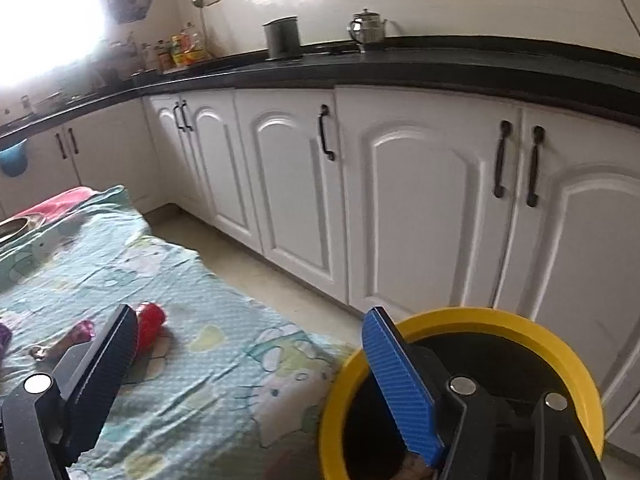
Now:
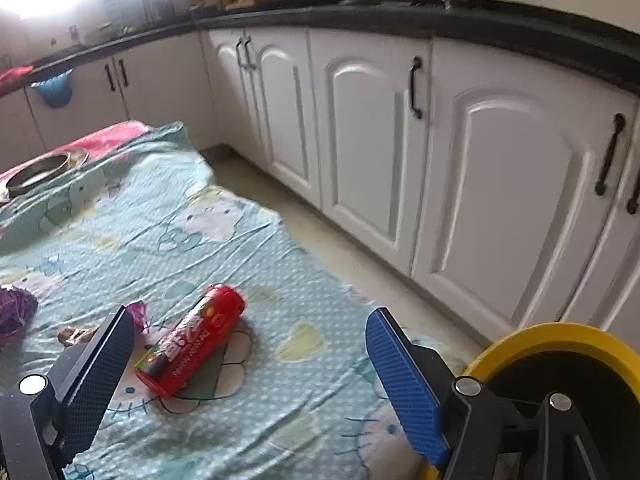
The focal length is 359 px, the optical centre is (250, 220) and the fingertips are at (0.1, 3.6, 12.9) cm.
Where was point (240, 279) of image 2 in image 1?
[164, 300]
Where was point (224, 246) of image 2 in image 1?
[153, 279]
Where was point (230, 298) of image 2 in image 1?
[155, 314]
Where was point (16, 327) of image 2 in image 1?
out of view
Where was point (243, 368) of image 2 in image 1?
[164, 359]
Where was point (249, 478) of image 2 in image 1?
[167, 431]
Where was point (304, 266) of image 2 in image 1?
[212, 287]
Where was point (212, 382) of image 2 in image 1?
[142, 371]
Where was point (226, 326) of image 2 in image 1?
[152, 334]
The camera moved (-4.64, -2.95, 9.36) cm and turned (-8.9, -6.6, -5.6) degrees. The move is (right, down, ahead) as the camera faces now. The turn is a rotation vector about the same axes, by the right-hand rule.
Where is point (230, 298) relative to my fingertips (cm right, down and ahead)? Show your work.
Same point in image 1: (155, 314)
Lens distortion: small
Without the rotation = (155, 314) rotated by (8.9, 6.6, 5.6) degrees = (194, 248)
Shift in y = 248 - 298 = -50 px
Pixels from centre = 248 - 220 = 28 px
Depth = (focal length × move down - pixels from centre × move ahead) / shift = (359 × (-2.95) - 28 × 9.36) / (-50) = (-1059.05 - 262.08) / (-50) = -1321.13 / (-50) = 26.4 cm
Right of the camera ≈ -1.5 cm
Down from the camera ≈ 5.9 cm
Offset = (right, down, depth) - fingertips = (-1.5, 5.9, 26.4) - (0.1, 3.6, 12.9) = (-1.6, 2.3, 13.5) cm
Is that point where the fingertips would close? no
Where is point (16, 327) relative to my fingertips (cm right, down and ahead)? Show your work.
Same point in image 1: out of view, so can't triangulate
Estimated depth ≈ 26.5 cm
Right of the camera ≈ -21.4 cm
Down from the camera ≈ 9.7 cm
Offset = (right, down, depth) - fingertips = (-21.4, 9.7, 26.5) - (0.1, 3.6, 12.9) = (-21.5, 6.1, 13.6) cm
Is that point where the fingertips would close? no
